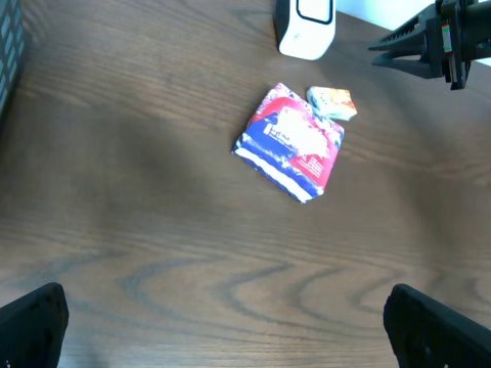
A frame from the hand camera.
The gap between the jaw tips and the purple-and-red packet located at (289, 141) is about 39.0cm.
